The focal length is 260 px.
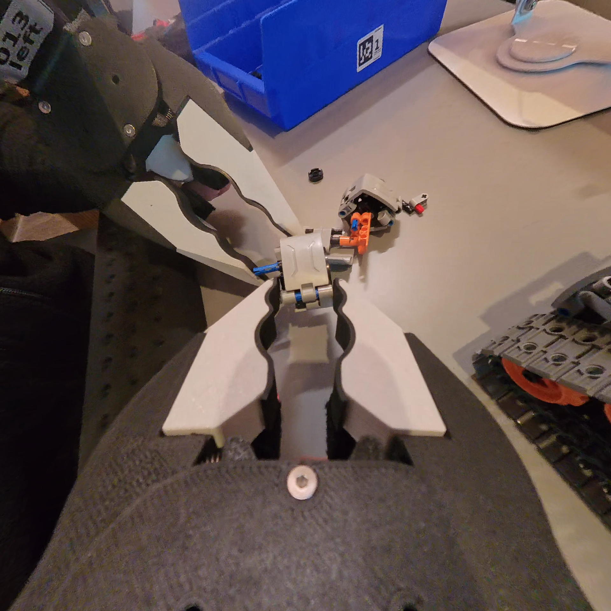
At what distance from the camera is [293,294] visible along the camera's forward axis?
5.56 inches

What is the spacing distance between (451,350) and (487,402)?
0.115 ft

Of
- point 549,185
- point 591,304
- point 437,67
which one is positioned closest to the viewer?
point 591,304

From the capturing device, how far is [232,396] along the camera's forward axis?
70 mm

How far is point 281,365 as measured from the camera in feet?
0.625

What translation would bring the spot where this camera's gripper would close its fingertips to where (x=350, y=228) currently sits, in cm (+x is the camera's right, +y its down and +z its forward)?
(3.8, -5.1, 6.7)

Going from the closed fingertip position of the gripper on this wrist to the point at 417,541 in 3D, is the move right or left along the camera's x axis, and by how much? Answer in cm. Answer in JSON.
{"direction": "right", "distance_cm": 1.8}

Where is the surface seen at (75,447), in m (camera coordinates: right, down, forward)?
(-0.163, 0.101, 0.182)

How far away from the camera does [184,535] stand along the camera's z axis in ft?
0.140

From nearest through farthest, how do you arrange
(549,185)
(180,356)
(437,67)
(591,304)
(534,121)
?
(180,356)
(591,304)
(549,185)
(534,121)
(437,67)

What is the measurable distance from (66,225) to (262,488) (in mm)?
1238

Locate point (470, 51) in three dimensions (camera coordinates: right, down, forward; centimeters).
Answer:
(20.1, -31.0, 31.2)

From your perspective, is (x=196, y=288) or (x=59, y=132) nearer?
(x=59, y=132)

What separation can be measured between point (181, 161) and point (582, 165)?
0.316 meters

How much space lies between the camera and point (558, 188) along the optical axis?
209mm

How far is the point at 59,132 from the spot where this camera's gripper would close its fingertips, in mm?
155

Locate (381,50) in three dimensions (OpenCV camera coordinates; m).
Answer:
(0.094, -0.317, 0.318)

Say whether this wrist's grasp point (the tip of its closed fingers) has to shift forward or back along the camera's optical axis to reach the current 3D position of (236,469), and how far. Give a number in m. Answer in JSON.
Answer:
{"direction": "back", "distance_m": 0.101}

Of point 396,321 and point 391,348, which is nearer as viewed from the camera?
point 391,348

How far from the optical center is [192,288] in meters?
0.227

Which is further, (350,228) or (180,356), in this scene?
(350,228)

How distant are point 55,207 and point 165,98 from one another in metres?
0.222

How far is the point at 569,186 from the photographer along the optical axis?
207mm

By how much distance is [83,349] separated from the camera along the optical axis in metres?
0.213

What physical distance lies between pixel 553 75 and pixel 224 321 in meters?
0.410

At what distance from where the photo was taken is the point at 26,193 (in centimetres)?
24.7

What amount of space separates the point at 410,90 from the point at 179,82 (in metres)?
0.295
